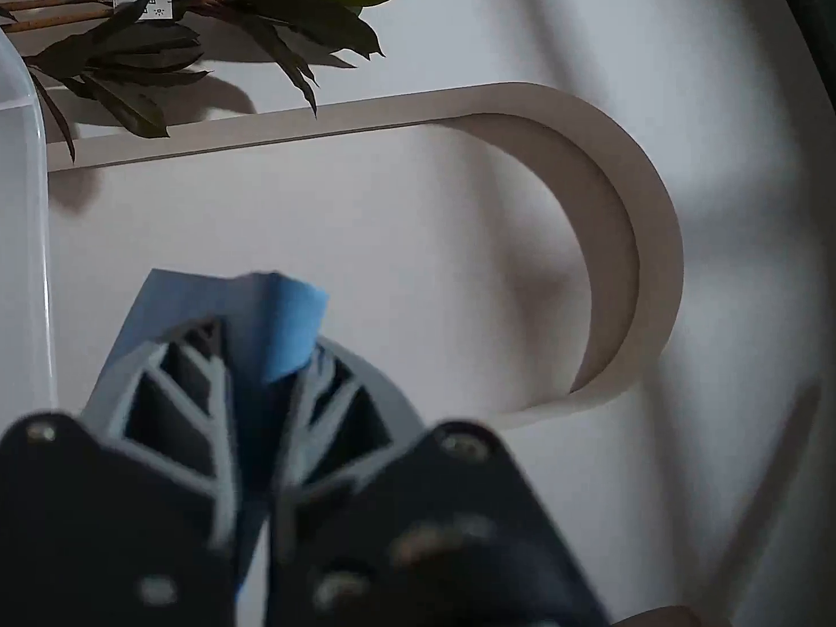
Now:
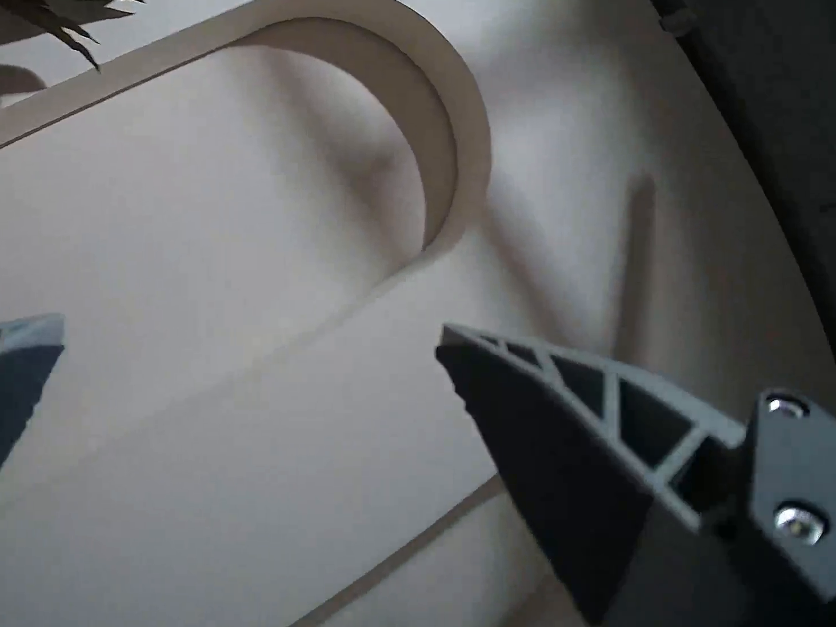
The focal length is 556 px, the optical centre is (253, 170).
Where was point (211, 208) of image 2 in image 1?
[369, 275]
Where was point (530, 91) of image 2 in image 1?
[731, 260]
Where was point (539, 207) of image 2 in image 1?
[706, 385]
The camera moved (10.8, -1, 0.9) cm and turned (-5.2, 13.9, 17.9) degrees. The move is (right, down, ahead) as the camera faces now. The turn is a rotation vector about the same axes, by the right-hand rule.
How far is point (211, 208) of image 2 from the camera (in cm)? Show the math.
Same point in image 1: (369, 275)
Lens distortion: small
With the camera's turn undone = (369, 275) rotated by (5.2, -13.9, -17.9) degrees = (252, 203)
Disparity in x = 252 - 211 = 41 px
Pixels from centre = 252 - 253 = -1 px
Depth = (focal length * move right - pixels from centre * move ahead) / disparity = (556 * 10.8 - (-1) * 0.9) / 41 = (6004.8 - (-0.9)) / 41 = 6005.7 / 41 = 146.5 cm
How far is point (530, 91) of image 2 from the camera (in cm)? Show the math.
Same point in image 1: (731, 260)
Lens distortion: too large to triangulate
Depth ~ 149.0 cm
